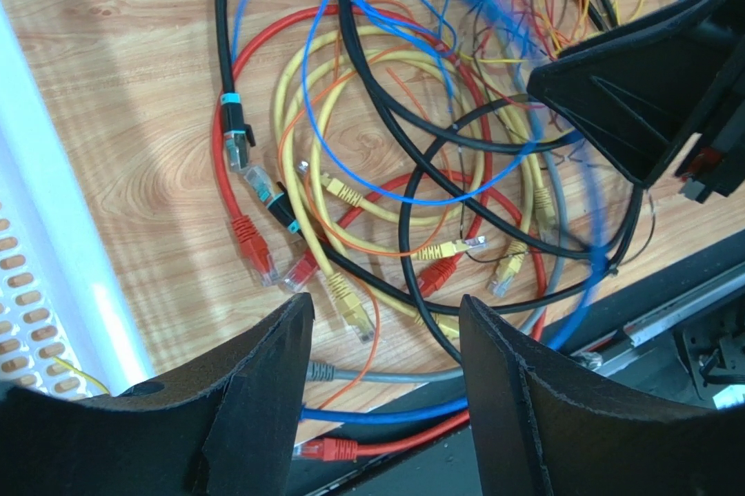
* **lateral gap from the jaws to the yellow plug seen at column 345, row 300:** left: 23 mm
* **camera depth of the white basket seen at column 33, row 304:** 220 mm
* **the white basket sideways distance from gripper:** left: 176 mm
